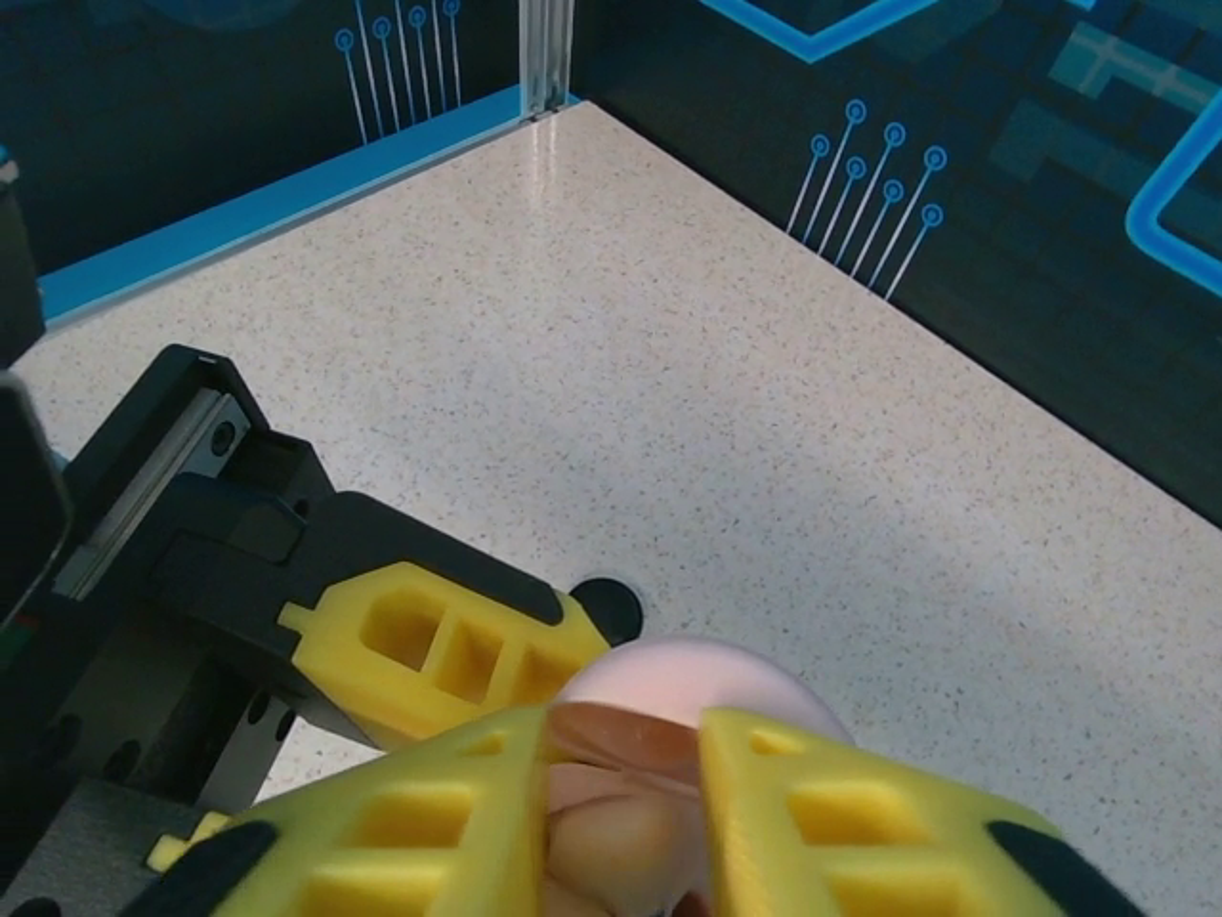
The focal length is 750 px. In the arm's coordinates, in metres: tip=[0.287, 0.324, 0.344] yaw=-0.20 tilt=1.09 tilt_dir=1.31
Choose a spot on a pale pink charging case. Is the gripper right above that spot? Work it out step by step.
Pale pink charging case: pixel (697, 692)
Going straight down, the gripper lands at: (619, 757)
Error right in the image: about 0.008 m
Error up in the image: about 0.006 m
Image right, in the arm's axes = (cos(yaw), sin(yaw)) = (cos(-0.20), sin(-0.20)) = (0.980, -0.199)
Image up, in the arm's axes = (-sin(yaw), cos(yaw)) = (0.199, 0.980)
Move = error right * image right + error up * image up = 0.008 * (0.980, -0.199) + 0.006 * (0.199, 0.980) = (0.009, 0.004) m
New position = tip + move = (0.287, 0.324) + (0.009, 0.004) = (0.296, 0.328) m
Length of the move = sqrt(0.009^2 + 0.004^2) = 0.010 m
Lined up (within 0.02 m)? 0.010 < 0.02, so yes
